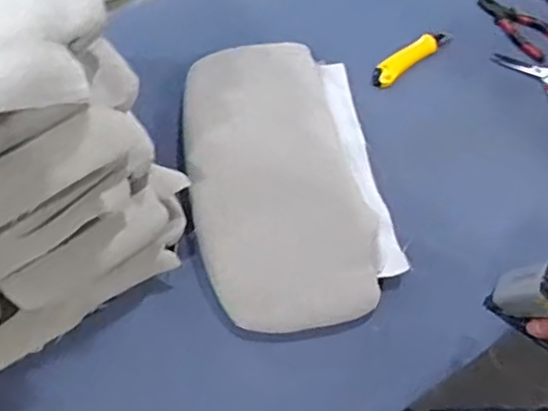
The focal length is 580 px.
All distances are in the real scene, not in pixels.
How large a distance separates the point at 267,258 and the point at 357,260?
0.366 feet

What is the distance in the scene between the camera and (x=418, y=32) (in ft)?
3.482

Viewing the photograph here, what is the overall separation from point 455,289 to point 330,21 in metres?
0.633

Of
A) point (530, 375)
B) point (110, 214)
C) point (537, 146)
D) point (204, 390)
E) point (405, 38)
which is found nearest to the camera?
point (110, 214)

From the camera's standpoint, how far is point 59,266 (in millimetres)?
631

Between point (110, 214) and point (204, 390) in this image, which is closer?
point (110, 214)

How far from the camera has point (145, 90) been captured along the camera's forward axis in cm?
93.0

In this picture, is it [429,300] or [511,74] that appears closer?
[429,300]

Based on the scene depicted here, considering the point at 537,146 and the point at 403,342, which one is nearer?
the point at 403,342

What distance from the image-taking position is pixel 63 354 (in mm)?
666

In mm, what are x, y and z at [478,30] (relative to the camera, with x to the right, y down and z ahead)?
(339, -290, 968)

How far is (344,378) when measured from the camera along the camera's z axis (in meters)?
0.712

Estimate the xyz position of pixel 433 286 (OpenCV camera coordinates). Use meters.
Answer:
(0.204, 0.104, 0.752)

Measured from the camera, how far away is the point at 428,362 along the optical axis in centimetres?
71.7

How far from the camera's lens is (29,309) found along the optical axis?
640 mm

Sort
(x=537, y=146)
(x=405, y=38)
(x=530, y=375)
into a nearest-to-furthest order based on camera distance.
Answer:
(x=537, y=146) → (x=405, y=38) → (x=530, y=375)

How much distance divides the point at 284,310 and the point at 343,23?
26.63 inches

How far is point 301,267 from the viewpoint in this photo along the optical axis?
0.709m

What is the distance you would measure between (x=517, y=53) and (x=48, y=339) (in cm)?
80.7

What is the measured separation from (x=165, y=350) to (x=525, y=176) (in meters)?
0.549

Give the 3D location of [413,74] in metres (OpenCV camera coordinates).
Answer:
(0.218, -0.204, 0.914)

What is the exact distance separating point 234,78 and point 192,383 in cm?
42.9

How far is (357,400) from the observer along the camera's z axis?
702 millimetres
